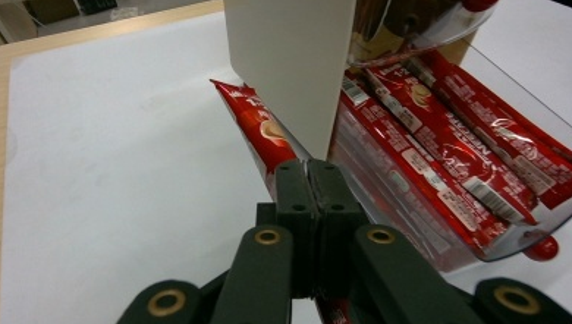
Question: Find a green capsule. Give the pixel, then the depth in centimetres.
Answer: I'd need a view that shows the green capsule, and this one doesn't.

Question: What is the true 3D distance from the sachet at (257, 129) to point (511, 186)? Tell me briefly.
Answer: The distance separating the sachet at (257, 129) and point (511, 186) is roughly 15.5 centimetres.

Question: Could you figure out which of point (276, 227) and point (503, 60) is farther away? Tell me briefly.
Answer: Given point (276, 227) and point (503, 60), the farther one from the lens is point (503, 60).

